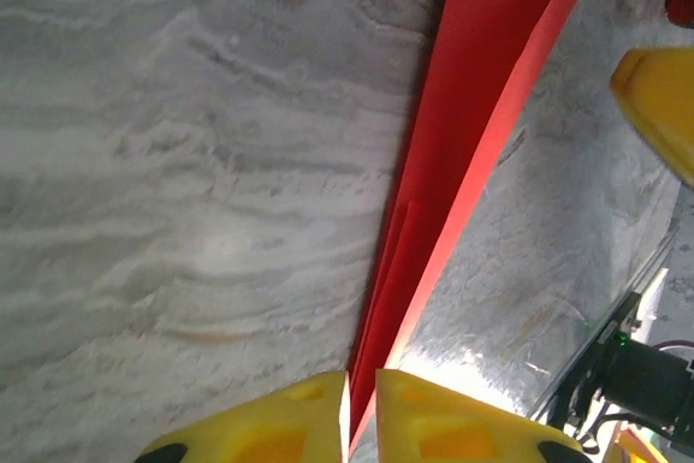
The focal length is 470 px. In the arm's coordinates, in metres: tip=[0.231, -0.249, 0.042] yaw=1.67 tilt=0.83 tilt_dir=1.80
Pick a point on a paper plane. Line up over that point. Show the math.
Paper plane: at (480, 110)
Spot straight below the gripper: (263, 334)
Error right in the picture ≈ 0.074 m
Error up in the picture ≈ 0.047 m
Picture right, in the arm's axes = (cos(yaw), sin(yaw)) = (cos(1.67), sin(1.67)) = (-0.099, 0.995)
Picture up, in the arm's axes = (-sin(yaw), cos(yaw)) = (-0.995, -0.099)
Move = error right · picture right + error up · picture up = 0.074 · (-0.099, 0.995) + 0.047 · (-0.995, -0.099) = (-0.054, 0.069) m
Target = tip + move = (0.231, -0.249) + (-0.054, 0.069) = (0.177, -0.180) m
Distance to move = √((-0.054)² + 0.069²) = 0.088 m
Lined up before the move (within 0.02 m)? 0.088 ≥ 0.02, so no
